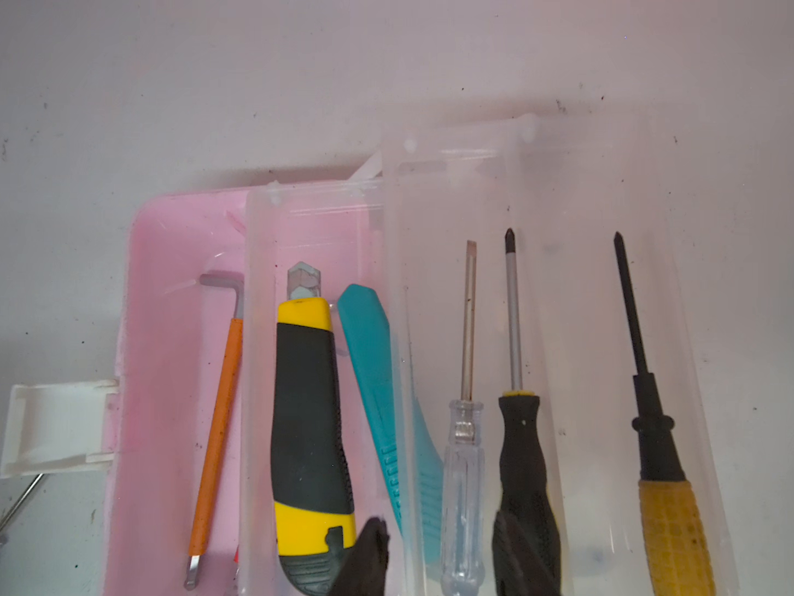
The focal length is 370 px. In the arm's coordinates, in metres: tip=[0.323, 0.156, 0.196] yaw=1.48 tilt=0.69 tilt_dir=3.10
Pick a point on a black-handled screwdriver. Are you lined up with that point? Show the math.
Black-handled screwdriver: pixel (520, 444)
Spot straight below the gripper: (435, 487)
Offset right in the image: about 0.036 m
Offset up in the image: about 0.017 m
Image right, in the arm's axes = (cos(yaw), sin(yaw)) = (cos(1.48), sin(1.48)) = (0.091, 0.996)
Image up, in the arm's axes = (-sin(yaw), cos(yaw)) = (-0.996, 0.091)
Move = offset right * image right + offset up * image up = 0.036 * (0.091, 0.996) + 0.017 * (-0.996, 0.091) = (-0.014, 0.037) m
New position = tip + move = (0.323, 0.156) + (-0.014, 0.037) = (0.309, 0.193) m
Distance to move = sqrt((-0.014)^2 + 0.037^2) = 0.040 m
Lined up (within 0.02 m)? 0.040 >= 0.02, so no
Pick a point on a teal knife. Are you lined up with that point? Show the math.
Teal knife: pixel (370, 364)
Spot straight below the gripper: (435, 487)
Offset right in the image: about -0.036 m
Offset up in the image: about 0.054 m
Image right, in the arm's axes = (cos(yaw), sin(yaw)) = (cos(1.48), sin(1.48)) = (0.091, 0.996)
Image up, in the arm's axes = (-sin(yaw), cos(yaw)) = (-0.996, 0.091)
Move = offset right * image right + offset up * image up = -0.036 * (0.091, 0.996) + 0.054 * (-0.996, 0.091) = (-0.057, -0.031) m
New position = tip + move = (0.323, 0.156) + (-0.057, -0.031) = (0.266, 0.125) m
Distance to move = sqrt((-0.057)^2 + (-0.031)^2) = 0.065 m
Lined up (within 0.02 m)? 0.065 >= 0.02, so no
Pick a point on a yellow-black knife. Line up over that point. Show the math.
Yellow-black knife: pixel (311, 433)
Spot straight below the gripper: (435, 487)
Offset right in the image: about -0.065 m
Offset up in the image: about 0.021 m
Image right, in the arm's axes = (cos(yaw), sin(yaw)) = (cos(1.48), sin(1.48)) = (0.091, 0.996)
Image up, in the arm's axes = (-sin(yaw), cos(yaw)) = (-0.996, 0.091)
Move = offset right * image right + offset up * image up = -0.065 * (0.091, 0.996) + 0.021 * (-0.996, 0.091) = (-0.027, -0.063) m
New position = tip + move = (0.323, 0.156) + (-0.027, -0.063) = (0.296, 0.093) m
Distance to move = sqrt((-0.027)^2 + (-0.063)^2) = 0.069 m
Lined up to begin with (within 0.02 m)? 0.069 >= 0.02, so no
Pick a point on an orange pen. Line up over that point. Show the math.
Orange pen: pixel (220, 433)
Spot straight below the gripper: (435, 487)
Offset right in the image: about -0.162 m
Offset up in the image: about 0.017 m
Image right, in the arm's axes = (cos(yaw), sin(yaw)) = (cos(1.48), sin(1.48)) = (0.091, 0.996)
Image up, in the arm's axes = (-sin(yaw), cos(yaw)) = (-0.996, 0.091)
Move = offset right * image right + offset up * image up = -0.162 * (0.091, 0.996) + 0.017 * (-0.996, 0.091) = (-0.032, -0.160) m
New position = tip + move = (0.323, 0.156) + (-0.032, -0.160) = (0.291, -0.004) m
Distance to move = sqrt((-0.032)^2 + (-0.160)^2) = 0.163 m
Lined up to begin with (within 0.02 m)? 0.163 >= 0.02, so no
